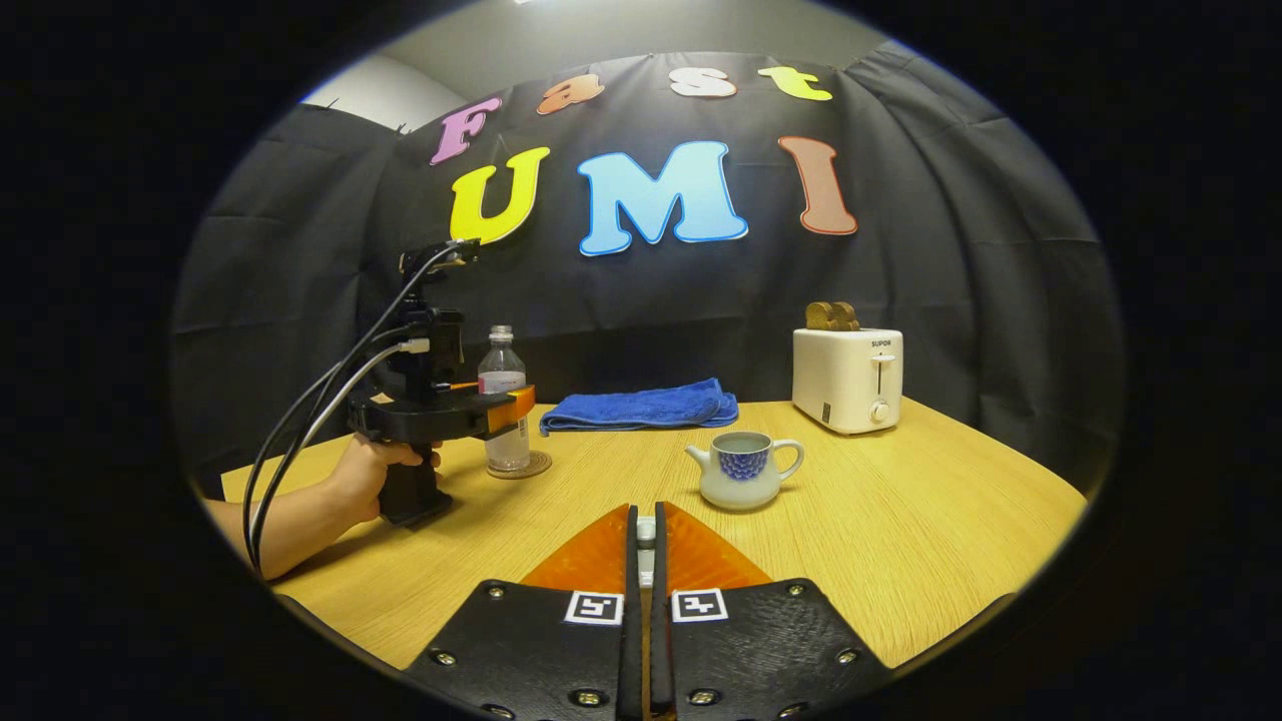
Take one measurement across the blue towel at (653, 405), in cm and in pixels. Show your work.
Physical size ≈ 35.0 cm
Edges: (548, 411), (736, 401)
Size in the image = √((736 − 548)² + (411 − 401)²) = 188 px
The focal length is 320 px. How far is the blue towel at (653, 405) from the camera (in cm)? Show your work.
Depth = focal length × physical size / size in the image = 320 × 35.0 / 188 = 59.6 cm
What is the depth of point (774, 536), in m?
0.210
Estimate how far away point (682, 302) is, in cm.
62.9
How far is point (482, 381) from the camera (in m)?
0.323
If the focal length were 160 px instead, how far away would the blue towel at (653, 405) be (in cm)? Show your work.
Depth = focal length × physical size / size in the image = 160 × 35.0 / 188 = 29.8 cm
